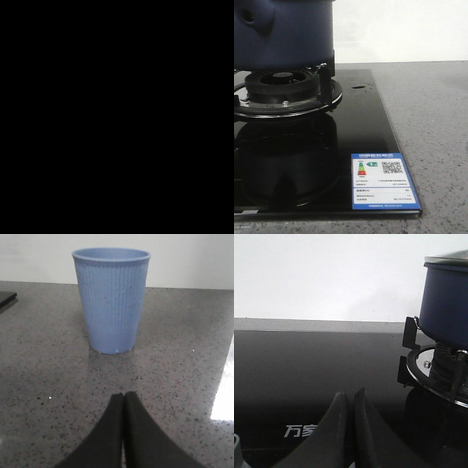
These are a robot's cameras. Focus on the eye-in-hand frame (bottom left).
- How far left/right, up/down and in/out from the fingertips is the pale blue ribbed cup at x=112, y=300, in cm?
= left 1.1, up 3.0, forward 14.2
